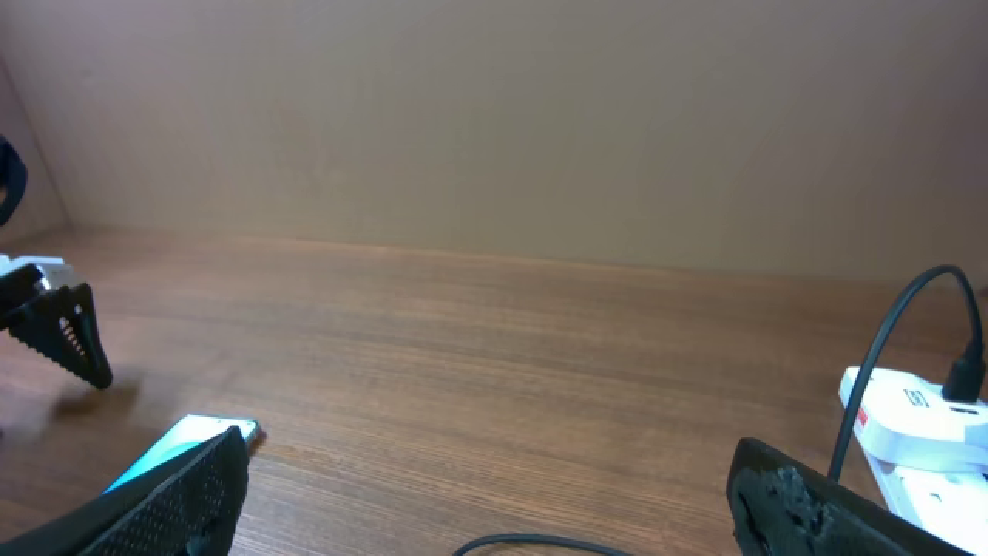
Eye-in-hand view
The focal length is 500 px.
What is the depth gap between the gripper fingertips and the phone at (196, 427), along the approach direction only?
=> 0.22m
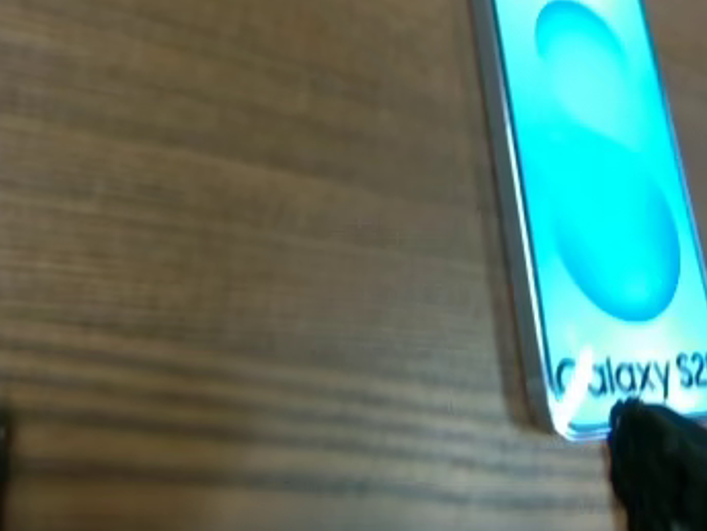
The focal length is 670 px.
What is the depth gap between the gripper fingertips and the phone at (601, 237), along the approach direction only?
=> 0.08m
